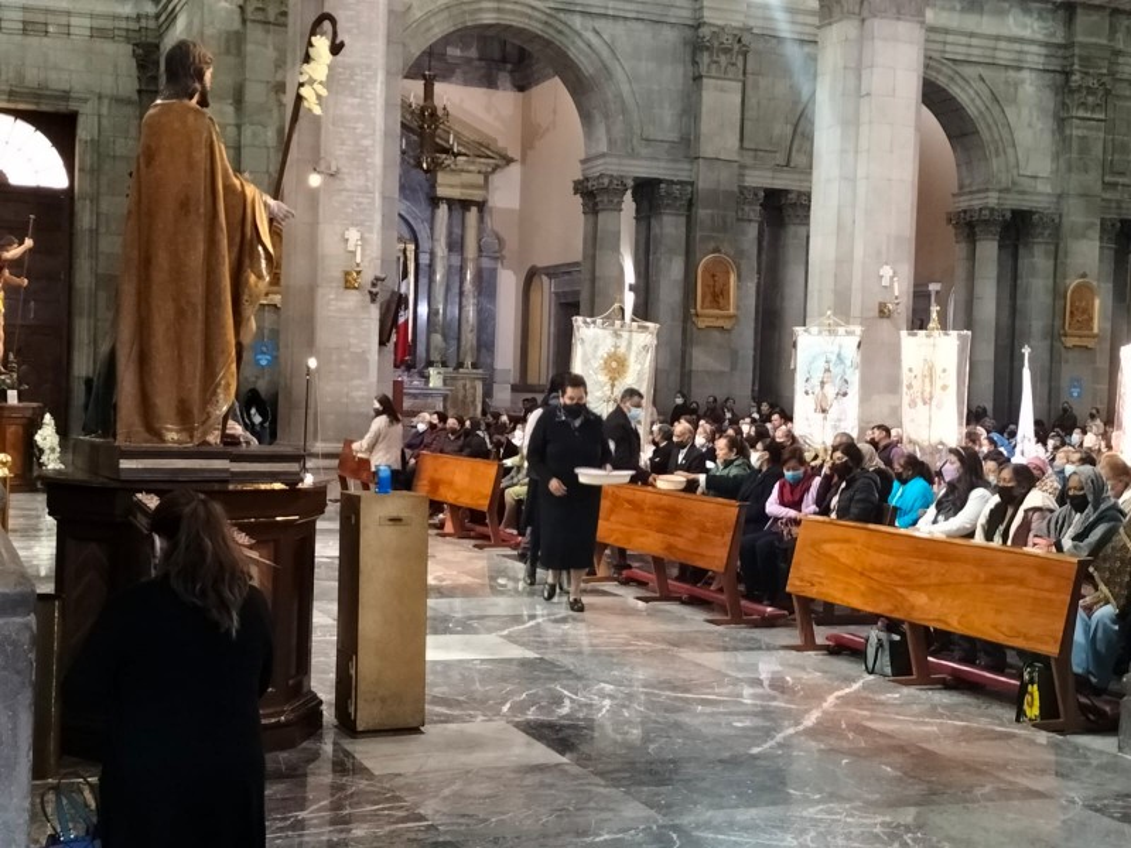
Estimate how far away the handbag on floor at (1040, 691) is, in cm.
784.8
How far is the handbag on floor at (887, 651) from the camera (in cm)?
900.0
